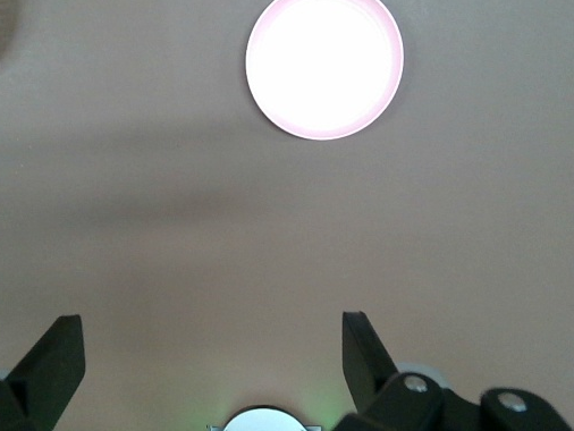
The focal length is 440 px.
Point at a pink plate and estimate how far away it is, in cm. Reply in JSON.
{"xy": [326, 45], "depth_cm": 55.9}
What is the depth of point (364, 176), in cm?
60.1
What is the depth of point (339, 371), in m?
0.672
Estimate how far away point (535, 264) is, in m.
0.613
